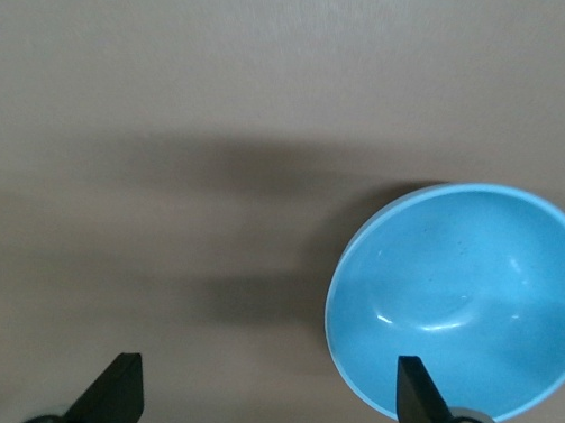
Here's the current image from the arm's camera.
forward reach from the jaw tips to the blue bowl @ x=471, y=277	0.086 m
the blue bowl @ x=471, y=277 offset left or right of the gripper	0.109 m right
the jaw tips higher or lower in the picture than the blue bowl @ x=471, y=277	lower
